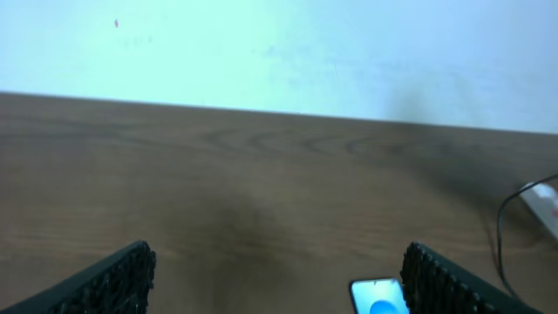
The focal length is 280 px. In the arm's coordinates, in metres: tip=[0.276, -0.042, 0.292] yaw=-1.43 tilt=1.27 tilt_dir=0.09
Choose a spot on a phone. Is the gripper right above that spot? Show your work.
Phone: pixel (377, 293)
Going straight down, the gripper lands: below the picture
Offset right in the picture ≈ 0.181 m
Offset up in the picture ≈ 0.106 m
Picture right, in the arm's axes = (cos(yaw), sin(yaw)) = (cos(-1.43), sin(-1.43)) = (0.140, -0.990)
Picture up, in the arm's axes = (-sin(yaw), cos(yaw)) = (0.990, 0.140)
Move = offset right · picture right + offset up · picture up = 0.181 · (0.140, -0.990) + 0.106 · (0.990, 0.140) = (0.130, -0.164) m
New position = tip + move = (0.276, -0.042) + (0.130, -0.164) = (0.406, -0.206) m
Distance to move = √(0.130² + (-0.164)²) = 0.209 m
Lined up (within 0.02 m)? 0.209 ≥ 0.02, so no
